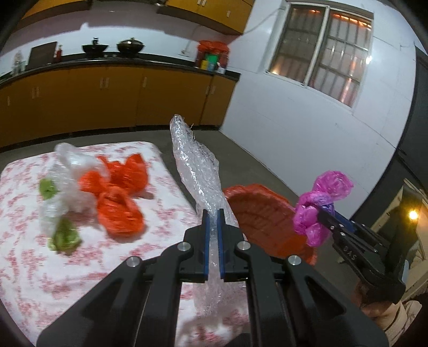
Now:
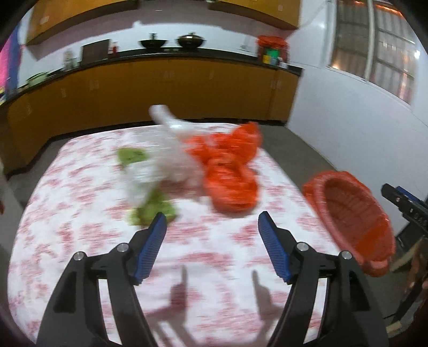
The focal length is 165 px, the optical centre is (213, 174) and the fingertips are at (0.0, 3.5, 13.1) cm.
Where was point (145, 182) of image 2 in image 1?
[53, 216]
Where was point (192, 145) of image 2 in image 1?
[84, 182]
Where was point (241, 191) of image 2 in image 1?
[123, 221]
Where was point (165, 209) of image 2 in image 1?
[71, 236]
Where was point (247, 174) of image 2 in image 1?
[130, 205]
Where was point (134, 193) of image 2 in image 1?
[47, 225]
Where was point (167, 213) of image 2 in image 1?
[73, 240]
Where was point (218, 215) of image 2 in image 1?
[111, 240]
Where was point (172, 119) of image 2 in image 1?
[74, 155]
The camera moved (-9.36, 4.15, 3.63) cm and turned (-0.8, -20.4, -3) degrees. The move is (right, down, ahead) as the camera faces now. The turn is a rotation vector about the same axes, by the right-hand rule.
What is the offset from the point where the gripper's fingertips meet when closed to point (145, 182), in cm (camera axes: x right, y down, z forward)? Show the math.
Same point in image 1: (53, 216)
Lens distortion: too large to triangulate
Estimated depth ~ 19.3 cm
Right of the camera ~ -8.5 cm
Down from the camera ~ 1.0 cm
From the fingertips = (right, down, depth) - fingertips = (-8.5, 1.0, 19.3) - (0.0, 3.5, 13.1) = (-8.5, -2.5, 6.2) cm
If I closed now, would that point be between the fingertips? no
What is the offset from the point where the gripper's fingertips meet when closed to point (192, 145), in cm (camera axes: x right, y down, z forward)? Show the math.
Same point in image 1: (84, 182)
Lens distortion: too large to triangulate
Estimated depth ~ 22.2 cm
Right of the camera = (x - centre x) * depth / focal length = (192 - 213) * 22.2 / 165 = -2.8 cm
Down from the camera = (y - centre y) * depth / focal length = (145 - 174) * 22.2 / 165 = -3.9 cm
From the fingertips = (right, down, depth) - fingertips = (-2.8, -3.9, 22.2) - (0.0, 3.5, 13.1) = (-2.8, -7.4, 9.1) cm
If I closed now, would that point be between the fingertips? no
